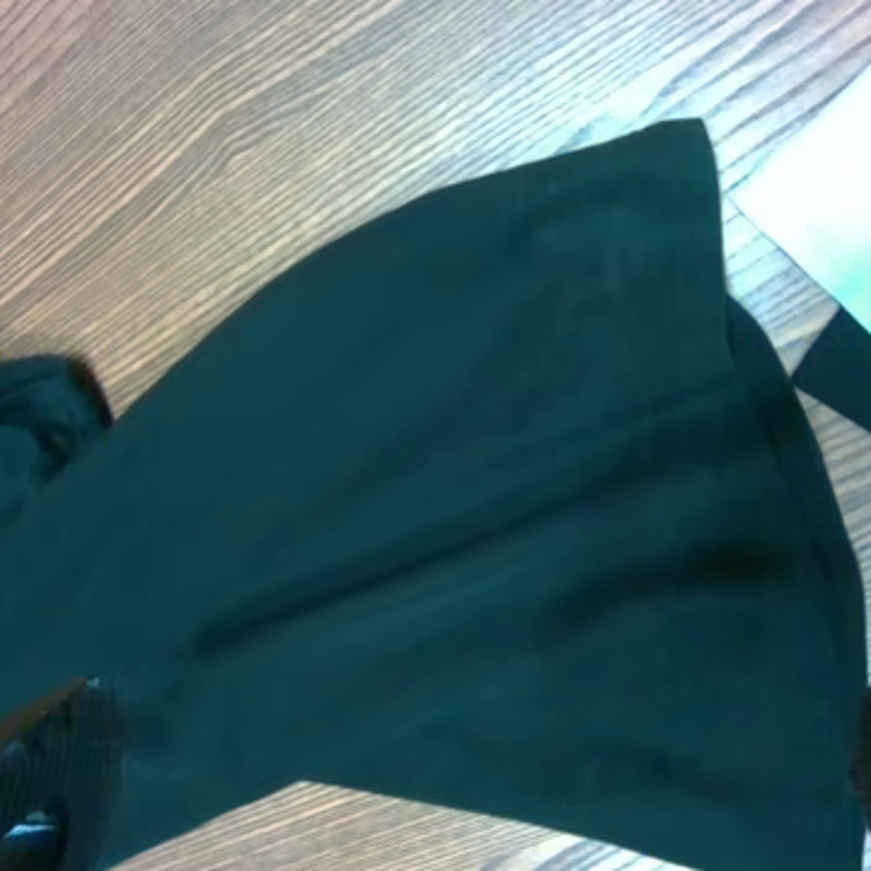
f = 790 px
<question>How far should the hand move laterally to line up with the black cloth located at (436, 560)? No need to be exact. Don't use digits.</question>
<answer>twenty-five millimetres left</answer>
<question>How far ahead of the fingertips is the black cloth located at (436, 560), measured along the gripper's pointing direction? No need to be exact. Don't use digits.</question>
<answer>two hundred thirty-six millimetres</answer>
